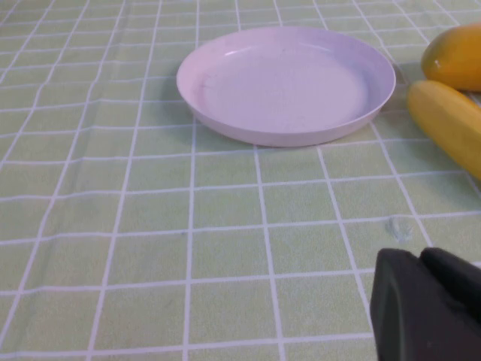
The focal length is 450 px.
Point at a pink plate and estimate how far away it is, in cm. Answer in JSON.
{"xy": [285, 82], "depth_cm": 42.0}
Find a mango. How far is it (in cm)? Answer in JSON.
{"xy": [455, 57], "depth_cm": 36.7}
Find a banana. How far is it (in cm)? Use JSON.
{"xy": [450, 119], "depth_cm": 31.8}
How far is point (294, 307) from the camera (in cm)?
24.5
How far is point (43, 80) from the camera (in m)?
0.454
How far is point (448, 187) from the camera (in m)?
0.308
